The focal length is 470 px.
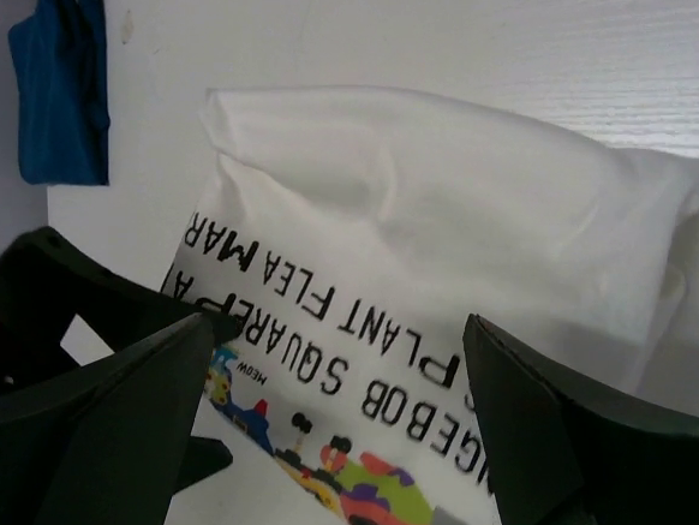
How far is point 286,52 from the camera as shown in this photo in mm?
327

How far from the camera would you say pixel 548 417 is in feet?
0.275

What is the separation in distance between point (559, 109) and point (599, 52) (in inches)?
1.06

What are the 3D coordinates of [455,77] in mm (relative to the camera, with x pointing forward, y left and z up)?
(243, -55, 96)

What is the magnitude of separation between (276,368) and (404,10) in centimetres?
21.5

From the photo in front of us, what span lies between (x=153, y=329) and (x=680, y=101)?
10.95 inches

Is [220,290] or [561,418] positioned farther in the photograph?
[220,290]

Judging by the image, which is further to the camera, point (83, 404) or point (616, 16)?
point (616, 16)

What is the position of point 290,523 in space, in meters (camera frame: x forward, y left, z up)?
(0.367, 0.047, -0.207)

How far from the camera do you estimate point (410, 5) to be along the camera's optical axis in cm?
25.8

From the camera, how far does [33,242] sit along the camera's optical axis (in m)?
0.239

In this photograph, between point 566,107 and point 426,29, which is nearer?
point 566,107

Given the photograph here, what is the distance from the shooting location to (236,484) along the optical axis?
16.34 inches

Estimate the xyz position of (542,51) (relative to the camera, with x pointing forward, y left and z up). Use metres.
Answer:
(0.214, -0.088, 0.097)

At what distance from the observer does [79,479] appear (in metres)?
0.078

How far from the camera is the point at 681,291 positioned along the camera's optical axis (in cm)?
18.3

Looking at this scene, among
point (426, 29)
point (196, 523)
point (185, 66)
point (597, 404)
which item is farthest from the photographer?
point (196, 523)

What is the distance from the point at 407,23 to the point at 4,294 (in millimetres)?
248

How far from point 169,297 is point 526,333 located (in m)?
0.195

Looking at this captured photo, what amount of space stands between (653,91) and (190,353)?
199mm

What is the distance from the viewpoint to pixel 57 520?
73 millimetres

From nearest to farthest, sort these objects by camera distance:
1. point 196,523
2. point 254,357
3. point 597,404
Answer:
1. point 597,404
2. point 254,357
3. point 196,523

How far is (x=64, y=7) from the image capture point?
49.4 centimetres
